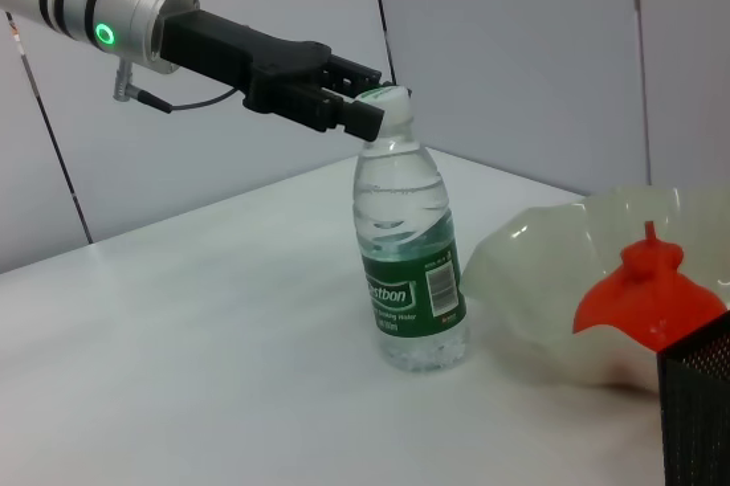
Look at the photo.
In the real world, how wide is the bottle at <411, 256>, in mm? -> 58 millimeters
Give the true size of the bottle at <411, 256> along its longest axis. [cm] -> 17.8 centimeters
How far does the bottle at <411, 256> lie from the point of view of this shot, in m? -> 0.475 meters
